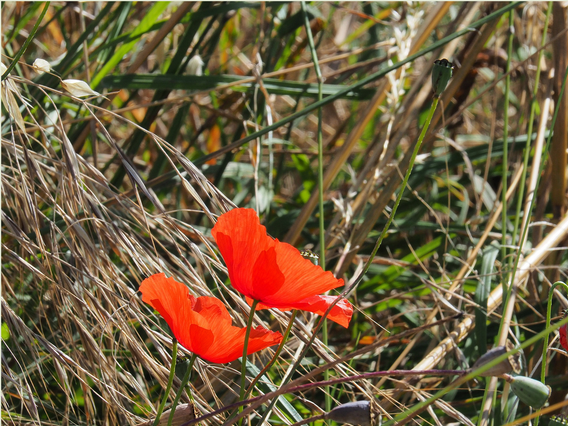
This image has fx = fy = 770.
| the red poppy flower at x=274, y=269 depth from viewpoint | 28.5 cm |
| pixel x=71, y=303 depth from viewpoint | 37.0 cm |
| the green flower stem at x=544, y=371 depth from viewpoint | 31.5 cm |
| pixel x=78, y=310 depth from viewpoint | 36.9 cm |
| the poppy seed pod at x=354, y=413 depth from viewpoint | 28.4 cm |
